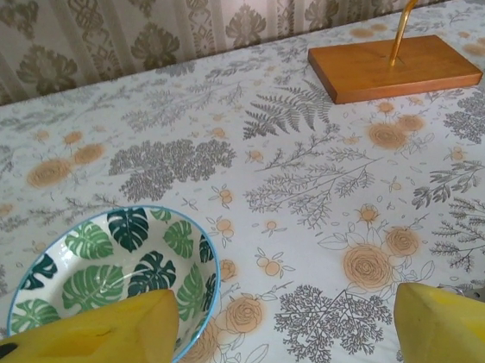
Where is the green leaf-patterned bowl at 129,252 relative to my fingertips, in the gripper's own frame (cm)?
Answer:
11.7 centimetres left, 9.0 centimetres down and 13.7 centimetres forward
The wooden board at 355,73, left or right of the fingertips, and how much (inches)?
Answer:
3.9 inches right
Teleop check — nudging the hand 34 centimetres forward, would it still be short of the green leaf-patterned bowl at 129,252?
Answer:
No
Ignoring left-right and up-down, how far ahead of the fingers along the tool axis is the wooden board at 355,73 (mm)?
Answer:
395 millimetres
